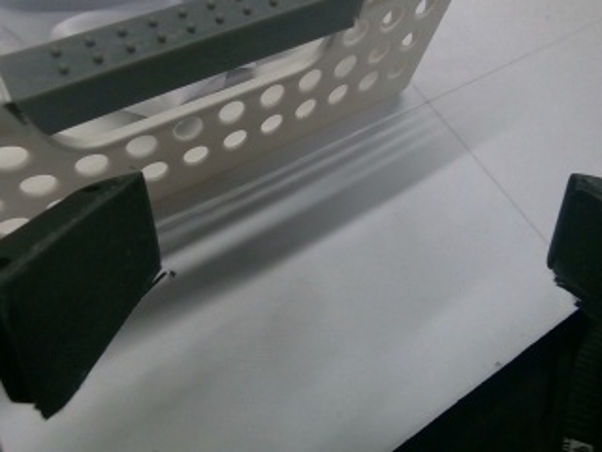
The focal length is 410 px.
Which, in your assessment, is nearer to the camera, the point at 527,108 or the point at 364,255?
the point at 364,255

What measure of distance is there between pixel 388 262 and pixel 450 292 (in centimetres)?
2.6

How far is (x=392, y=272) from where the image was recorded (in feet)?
0.503

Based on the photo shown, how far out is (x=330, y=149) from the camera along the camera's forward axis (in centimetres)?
17.4

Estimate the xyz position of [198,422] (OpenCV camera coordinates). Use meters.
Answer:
(-0.032, 0.062, 0.130)

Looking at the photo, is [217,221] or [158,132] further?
[217,221]

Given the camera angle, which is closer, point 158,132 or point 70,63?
point 70,63

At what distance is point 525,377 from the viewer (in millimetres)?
139

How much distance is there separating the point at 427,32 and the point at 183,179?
10.7 centimetres

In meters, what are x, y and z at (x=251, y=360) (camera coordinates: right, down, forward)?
(-0.016, 0.045, 0.138)

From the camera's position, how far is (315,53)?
0.128 m

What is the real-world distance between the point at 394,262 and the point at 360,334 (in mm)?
31

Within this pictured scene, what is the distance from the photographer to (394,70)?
0.167 metres

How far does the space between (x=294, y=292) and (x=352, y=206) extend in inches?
1.68

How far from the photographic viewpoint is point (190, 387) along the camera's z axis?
5.27 inches

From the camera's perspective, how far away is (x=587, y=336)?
145 millimetres

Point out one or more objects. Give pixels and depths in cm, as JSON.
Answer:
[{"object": "grey dotted handle strip", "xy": [179, 48], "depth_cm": 8.3}]

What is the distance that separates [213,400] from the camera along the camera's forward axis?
13.3 cm
